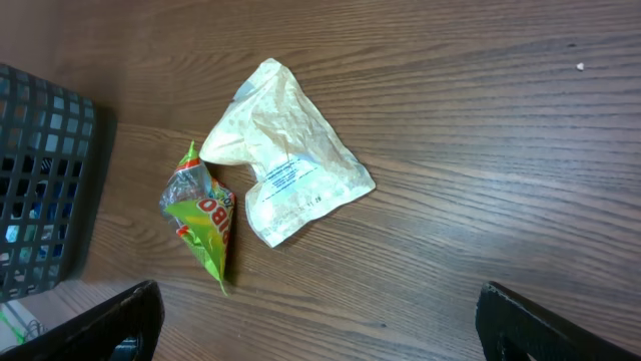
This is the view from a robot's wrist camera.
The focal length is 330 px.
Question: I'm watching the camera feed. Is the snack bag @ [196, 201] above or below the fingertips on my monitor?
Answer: above

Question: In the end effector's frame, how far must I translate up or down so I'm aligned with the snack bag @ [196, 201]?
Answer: 115 mm down

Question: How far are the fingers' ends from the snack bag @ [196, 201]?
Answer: 329 mm

